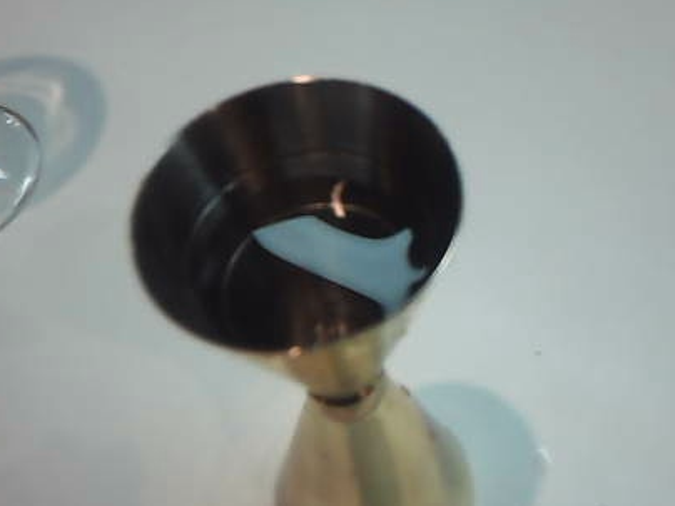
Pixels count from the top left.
Prompt: i need the depth for the point at (x=69, y=144)
a. 0.285 meters
b. 0.479 meters
Response: a.

Prompt: i need the depth for the point at (x=572, y=301)
a. 0.223 meters
b. 0.399 meters
c. 0.125 meters
d. 0.714 meters
Response: a.

Prompt: i need the depth for the point at (x=669, y=55)
a. 0.136 meters
b. 1.143 meters
c. 0.276 meters
d. 0.562 meters
Response: c.

Prompt: i need the depth for the point at (x=101, y=127)
a. 0.133 meters
b. 0.288 meters
Response: b.

Prompt: i need the depth for the point at (x=659, y=306)
a. 0.023 meters
b. 0.219 meters
c. 0.049 meters
d. 0.103 meters
Response: b.

